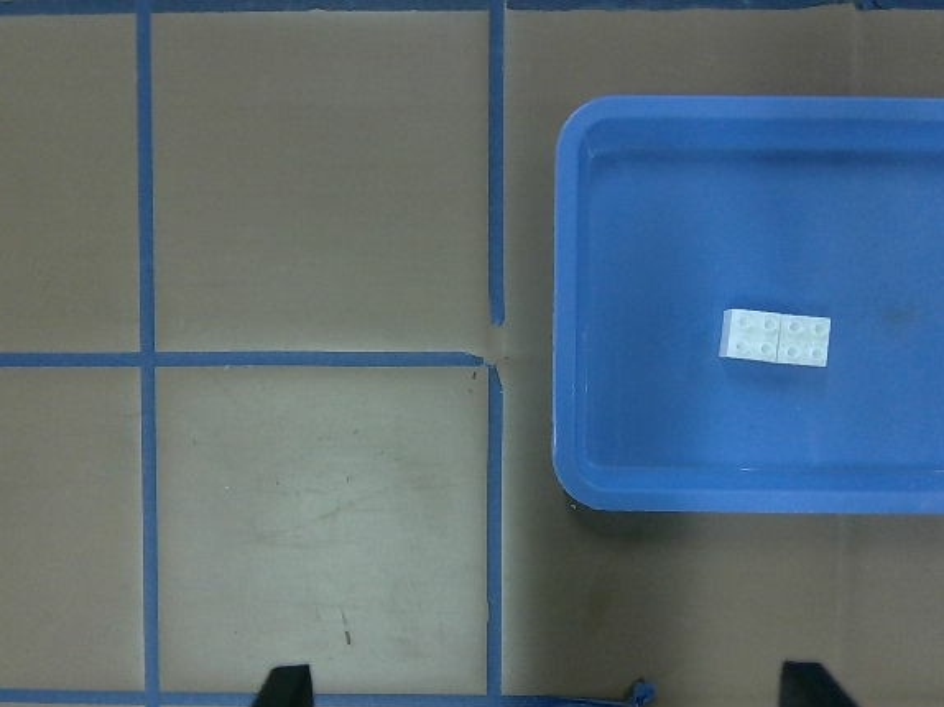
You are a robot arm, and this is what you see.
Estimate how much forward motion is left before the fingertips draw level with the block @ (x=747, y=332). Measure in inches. approximately 13.8 in
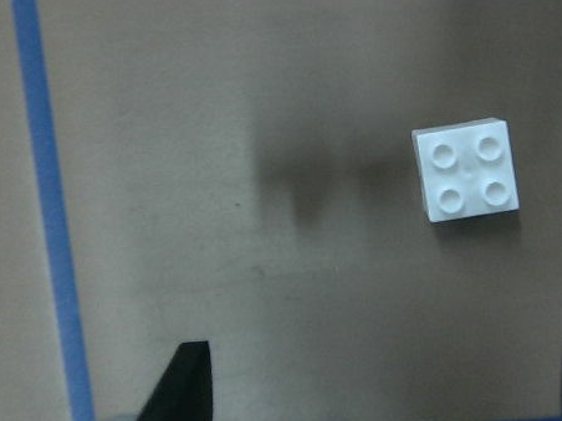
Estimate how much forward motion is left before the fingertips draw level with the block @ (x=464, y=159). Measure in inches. approximately 1.7 in
